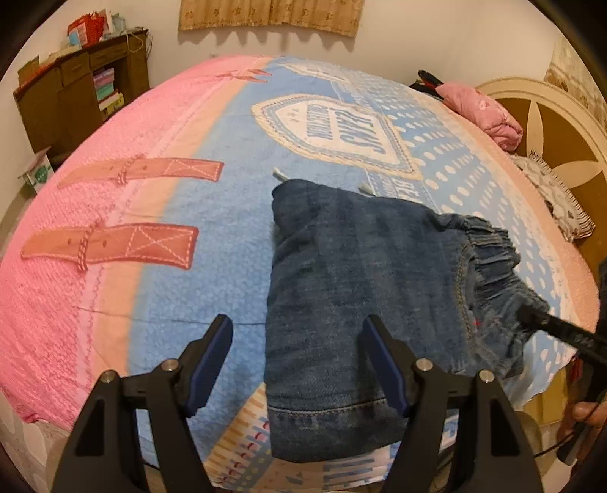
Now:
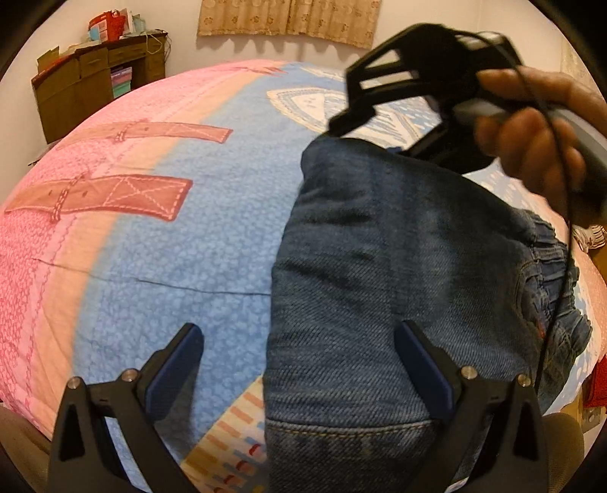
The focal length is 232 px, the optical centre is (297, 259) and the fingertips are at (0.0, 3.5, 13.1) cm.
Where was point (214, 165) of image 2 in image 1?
[213, 210]
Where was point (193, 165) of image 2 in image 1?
[196, 210]
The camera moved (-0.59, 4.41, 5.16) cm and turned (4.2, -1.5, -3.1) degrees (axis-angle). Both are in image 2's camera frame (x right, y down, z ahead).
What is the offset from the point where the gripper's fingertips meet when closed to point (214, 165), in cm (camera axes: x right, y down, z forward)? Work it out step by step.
Match in image 1: (213, 210)
Lens distortion: too large to triangulate
Depth ≈ 18.8 cm
Right of the camera ≈ -7.5 cm
Down from the camera ≈ -8.5 cm
From the fingertips = (right, down, depth) − fingertips = (-7.5, -8.5, 18.8) − (0.0, 3.5, 13.1) = (-7.5, -12.0, 5.7) cm
If I closed now, would that point be between the fingertips? no
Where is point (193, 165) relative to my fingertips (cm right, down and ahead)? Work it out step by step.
Match in image 1: (196, 210)
Lens distortion: too large to triangulate
Depth ≈ 18.2 cm
Right of the camera ≈ -9.3 cm
Down from the camera ≈ -8.5 cm
From the fingertips = (right, down, depth) − fingertips = (-9.3, -8.5, 18.2) − (0.0, 3.5, 13.1) = (-9.3, -12.0, 5.1) cm
If I closed now, would that point be between the fingertips? no
